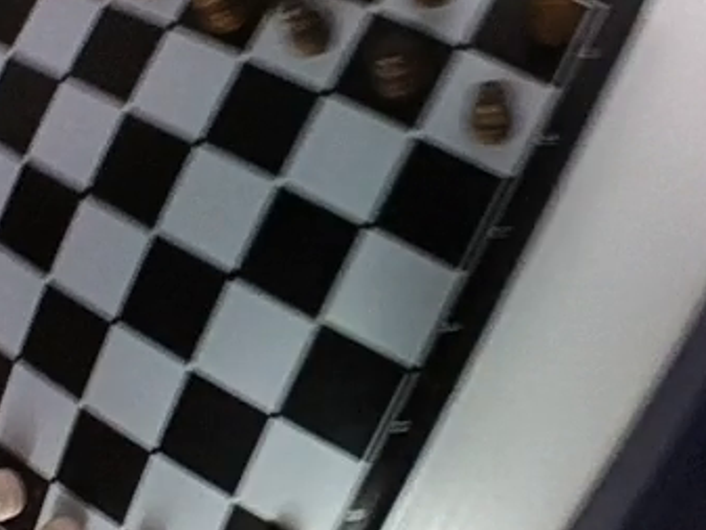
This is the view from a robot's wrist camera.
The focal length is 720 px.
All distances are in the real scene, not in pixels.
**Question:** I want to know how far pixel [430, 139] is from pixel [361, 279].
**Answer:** Roughly 1.9 in.

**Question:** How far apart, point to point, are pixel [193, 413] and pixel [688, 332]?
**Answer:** approx 6.3 in

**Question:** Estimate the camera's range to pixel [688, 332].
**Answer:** About 8.3 in.

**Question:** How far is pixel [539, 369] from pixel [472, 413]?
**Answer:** 1.0 in

